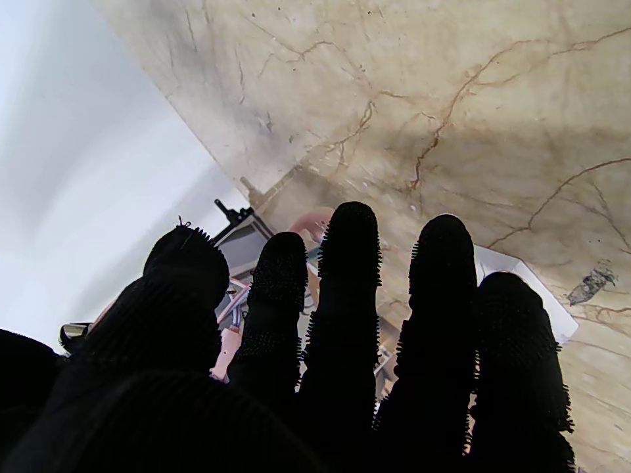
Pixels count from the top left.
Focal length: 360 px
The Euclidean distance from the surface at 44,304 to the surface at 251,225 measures 41.7 inches.
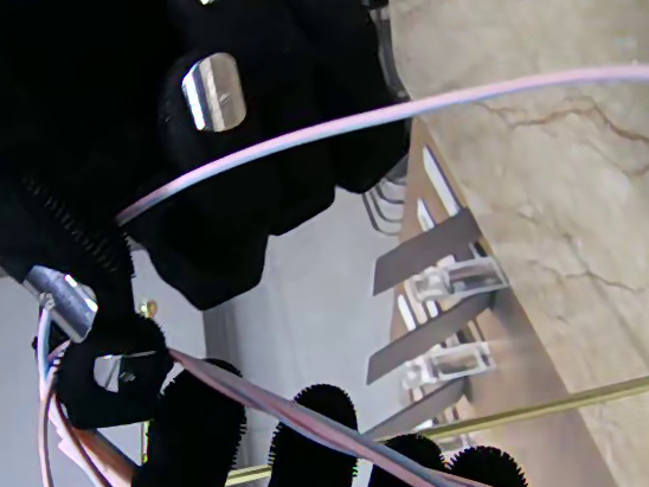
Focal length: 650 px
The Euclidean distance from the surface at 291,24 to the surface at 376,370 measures 20.4 inches.
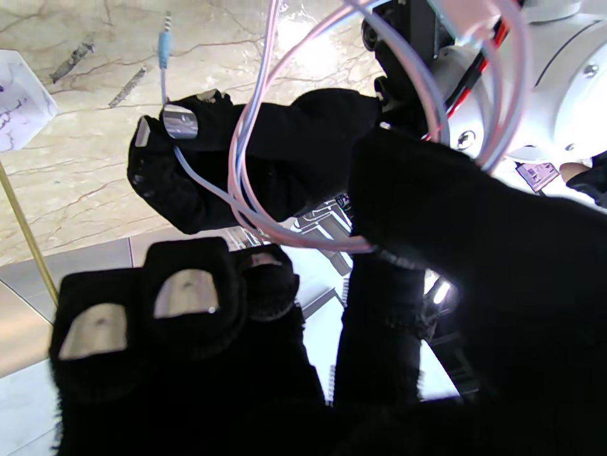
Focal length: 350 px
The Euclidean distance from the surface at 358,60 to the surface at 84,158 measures 14.3 inches.
